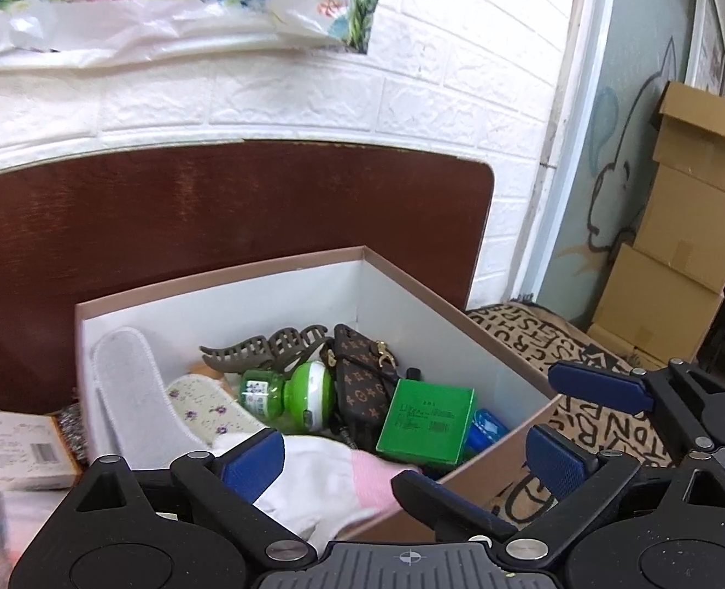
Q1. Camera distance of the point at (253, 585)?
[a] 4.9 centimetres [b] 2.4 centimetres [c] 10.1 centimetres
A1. a

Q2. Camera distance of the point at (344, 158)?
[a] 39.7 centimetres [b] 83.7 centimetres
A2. a

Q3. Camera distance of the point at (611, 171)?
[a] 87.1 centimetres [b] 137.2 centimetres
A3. a

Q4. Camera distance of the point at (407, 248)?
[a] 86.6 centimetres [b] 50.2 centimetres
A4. b

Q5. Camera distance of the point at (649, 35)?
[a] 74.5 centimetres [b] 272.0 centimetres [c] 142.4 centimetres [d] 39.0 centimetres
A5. a

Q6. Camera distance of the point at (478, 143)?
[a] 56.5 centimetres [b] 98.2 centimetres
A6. a

